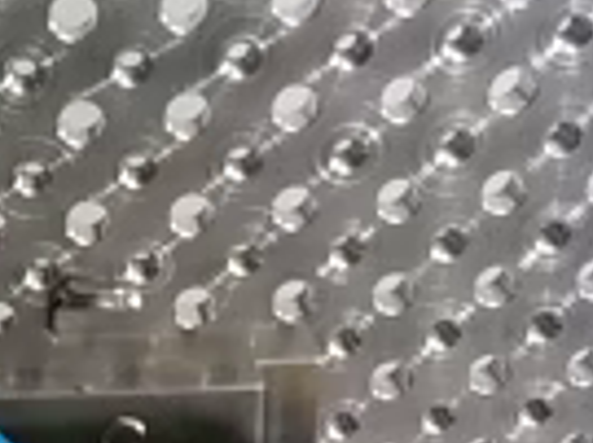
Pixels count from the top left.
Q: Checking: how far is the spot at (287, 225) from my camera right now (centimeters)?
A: Around 26.4 centimeters.
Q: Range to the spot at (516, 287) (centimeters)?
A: Around 27.8 centimeters.
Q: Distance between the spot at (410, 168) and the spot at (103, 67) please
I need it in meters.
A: Around 0.063 meters.
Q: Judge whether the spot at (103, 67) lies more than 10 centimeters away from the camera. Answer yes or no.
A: Yes.
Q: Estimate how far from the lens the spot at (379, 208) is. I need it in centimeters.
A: Around 26.7 centimeters.
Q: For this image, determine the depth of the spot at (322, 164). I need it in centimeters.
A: Around 26.0 centimeters.
